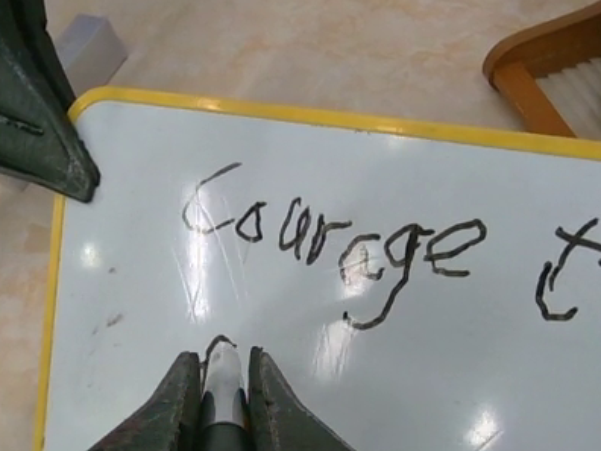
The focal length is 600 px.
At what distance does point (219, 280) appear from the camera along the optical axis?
24.8 cm

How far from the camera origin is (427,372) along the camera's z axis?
0.216 meters

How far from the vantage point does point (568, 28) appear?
0.427m

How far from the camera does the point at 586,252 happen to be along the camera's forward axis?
19.9 centimetres

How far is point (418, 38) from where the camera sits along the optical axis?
509 millimetres

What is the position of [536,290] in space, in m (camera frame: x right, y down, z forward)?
(0.078, 0.022, 0.204)

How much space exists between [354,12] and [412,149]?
0.360 metres

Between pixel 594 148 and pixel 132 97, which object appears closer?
pixel 594 148

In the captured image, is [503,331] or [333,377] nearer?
[503,331]

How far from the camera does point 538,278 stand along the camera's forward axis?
0.204 metres

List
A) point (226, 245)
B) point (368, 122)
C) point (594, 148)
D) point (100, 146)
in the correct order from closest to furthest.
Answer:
1. point (594, 148)
2. point (368, 122)
3. point (226, 245)
4. point (100, 146)

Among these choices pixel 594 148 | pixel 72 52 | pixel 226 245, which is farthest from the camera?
pixel 72 52

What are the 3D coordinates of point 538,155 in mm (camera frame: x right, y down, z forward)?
(77, -22, 204)

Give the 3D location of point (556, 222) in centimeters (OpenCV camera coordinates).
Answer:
(8.3, 0.0, 20.2)

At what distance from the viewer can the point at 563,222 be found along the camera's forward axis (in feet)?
0.660

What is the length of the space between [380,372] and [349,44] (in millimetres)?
364

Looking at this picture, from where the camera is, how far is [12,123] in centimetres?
26.2

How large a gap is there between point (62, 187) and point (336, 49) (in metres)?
0.318

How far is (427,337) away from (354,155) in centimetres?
7.2

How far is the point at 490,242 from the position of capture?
0.686 feet

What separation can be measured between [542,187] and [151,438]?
0.524ft

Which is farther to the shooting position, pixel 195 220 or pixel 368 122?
pixel 195 220

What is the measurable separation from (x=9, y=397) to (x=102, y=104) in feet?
0.801
